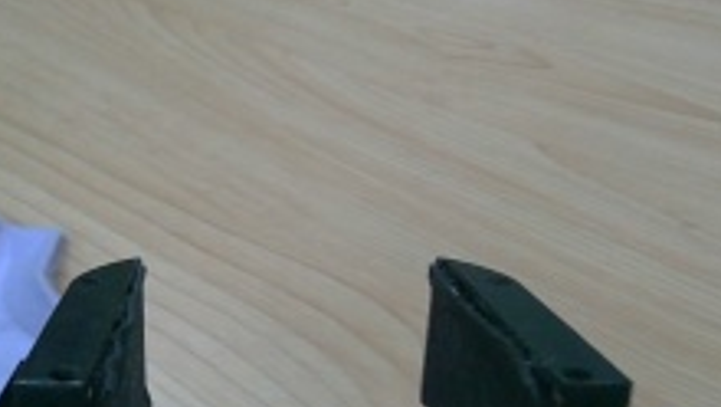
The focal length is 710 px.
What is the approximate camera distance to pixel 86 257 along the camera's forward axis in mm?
236

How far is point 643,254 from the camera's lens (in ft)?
0.81

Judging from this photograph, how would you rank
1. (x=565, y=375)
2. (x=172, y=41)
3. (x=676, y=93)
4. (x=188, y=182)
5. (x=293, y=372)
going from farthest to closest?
(x=172, y=41) > (x=676, y=93) > (x=188, y=182) > (x=293, y=372) > (x=565, y=375)

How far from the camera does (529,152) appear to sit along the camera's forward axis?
0.926ft

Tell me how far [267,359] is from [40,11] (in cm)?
24.4

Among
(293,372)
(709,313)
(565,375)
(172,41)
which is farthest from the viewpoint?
(172,41)

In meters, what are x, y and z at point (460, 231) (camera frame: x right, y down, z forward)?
(0.032, 0.010, 0.252)

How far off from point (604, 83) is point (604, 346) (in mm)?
131

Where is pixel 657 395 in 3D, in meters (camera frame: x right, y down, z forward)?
(0.080, 0.054, 0.210)

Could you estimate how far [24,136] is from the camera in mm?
281

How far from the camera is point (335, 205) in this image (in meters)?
0.26

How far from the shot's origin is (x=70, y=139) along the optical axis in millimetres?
281

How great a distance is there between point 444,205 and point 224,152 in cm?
8.6

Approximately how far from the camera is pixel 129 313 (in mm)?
84

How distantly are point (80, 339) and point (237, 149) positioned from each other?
20.9cm

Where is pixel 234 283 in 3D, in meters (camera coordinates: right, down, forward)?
(-0.042, 0.026, 0.231)

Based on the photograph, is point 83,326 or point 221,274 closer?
point 83,326

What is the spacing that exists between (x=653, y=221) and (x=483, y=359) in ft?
0.63

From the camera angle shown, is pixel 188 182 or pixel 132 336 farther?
pixel 188 182

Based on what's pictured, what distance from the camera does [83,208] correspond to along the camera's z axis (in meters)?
0.25

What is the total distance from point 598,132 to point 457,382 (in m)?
0.22

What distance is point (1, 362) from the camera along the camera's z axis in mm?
199
